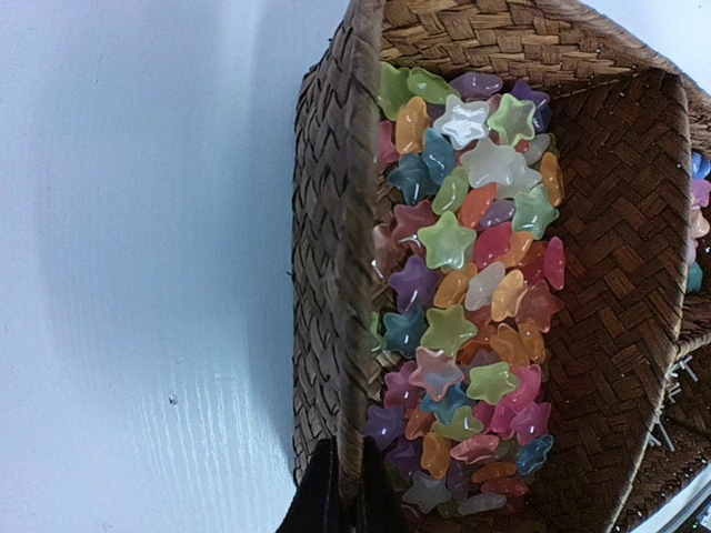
How far does the camera sit from point 182,121? No need to be exact.
Answer: 117 millimeters
Camera distance of point 581,232? No need to be exact.
Answer: 126 millimeters
camera to point 310,258 distance pls
No need to be exact.
Answer: 103 millimeters
Find how much deeper point 490,499 is than point 508,24 in this image. No need to be exact.
Answer: 53 millimeters
